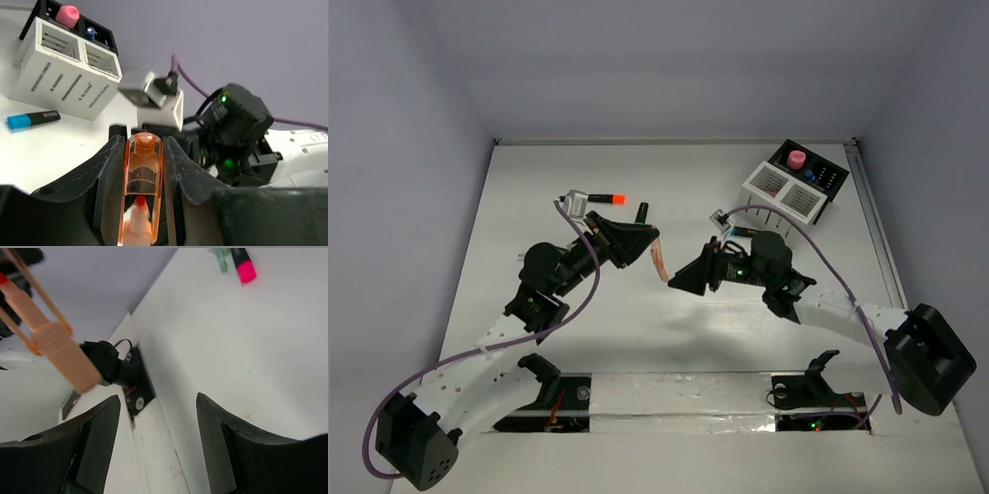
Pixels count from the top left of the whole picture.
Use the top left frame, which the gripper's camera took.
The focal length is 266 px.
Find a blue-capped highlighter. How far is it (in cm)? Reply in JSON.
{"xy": [32, 121], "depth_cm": 48.7}
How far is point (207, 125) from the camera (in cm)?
32.0
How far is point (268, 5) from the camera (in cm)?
65.2
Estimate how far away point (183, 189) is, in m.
0.075
